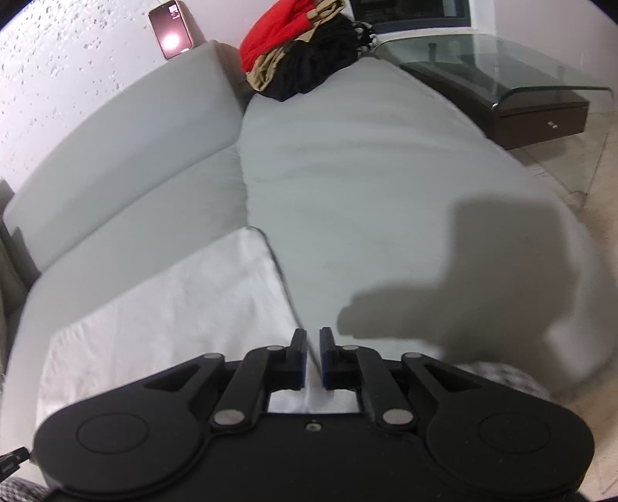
- camera range to the spot at (231, 333): 272 mm
- front-most of the spot at (84, 258), the spot at (276, 126): the spot at (276, 126)
- the spot at (202, 233) distance to camera: 394 mm
- camera-to-spot at (551, 297) distance: 134 mm
- range to the spot at (524, 74): 390 mm
- measured depth of the spot at (90, 258): 482 mm
